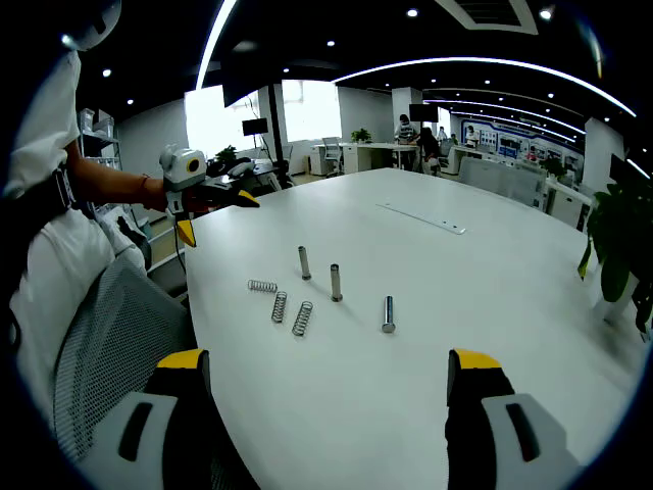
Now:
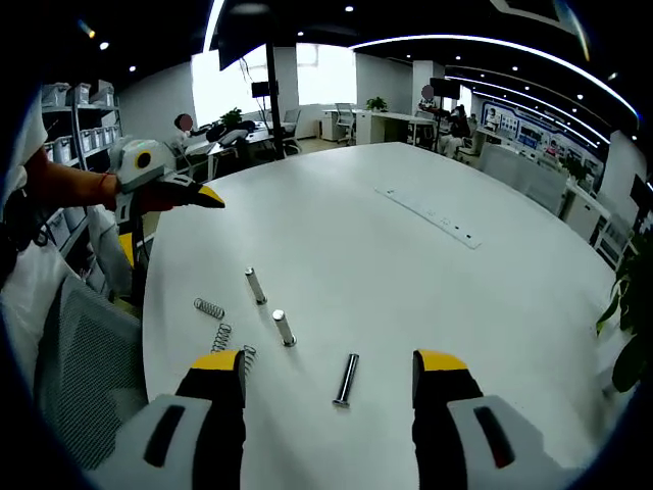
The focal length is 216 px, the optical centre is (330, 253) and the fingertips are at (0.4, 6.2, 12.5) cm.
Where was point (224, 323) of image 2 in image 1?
[279, 294]
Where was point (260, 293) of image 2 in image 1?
[307, 270]
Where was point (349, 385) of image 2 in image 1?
[389, 315]
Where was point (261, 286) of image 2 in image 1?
[308, 263]
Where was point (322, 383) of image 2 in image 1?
[369, 321]
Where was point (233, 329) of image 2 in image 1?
[288, 297]
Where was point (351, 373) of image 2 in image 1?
[389, 308]
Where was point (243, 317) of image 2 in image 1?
[294, 289]
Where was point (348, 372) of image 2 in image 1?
[387, 307]
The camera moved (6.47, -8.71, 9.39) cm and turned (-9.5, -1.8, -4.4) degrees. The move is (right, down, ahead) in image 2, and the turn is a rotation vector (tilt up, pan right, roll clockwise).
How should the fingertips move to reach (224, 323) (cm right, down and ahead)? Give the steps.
Same point in image 1: (279, 294)
Lens distortion: too large to triangulate
Depth by eye ≈ 25.0 cm
Right of the camera ≈ -13.9 cm
Down from the camera ≈ 9.2 cm
From the fingertips = (right, down, depth) - fingertips = (-13.9, 9.2, 25.0) - (0.4, 6.2, 12.5) = (-14.3, 3.0, 12.5) cm
Between the fingers? no
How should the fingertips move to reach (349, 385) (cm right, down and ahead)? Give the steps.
Same point in image 1: (389, 315)
Lens distortion: too large to triangulate
Depth by eye ≈ 18.6 cm
Right of the camera ≈ 1.9 cm
Down from the camera ≈ 13.2 cm
From the fingertips = (right, down, depth) - fingertips = (1.9, 13.2, 18.6) - (0.4, 6.2, 12.5) = (1.5, 7.0, 6.1) cm
Between the fingers? no
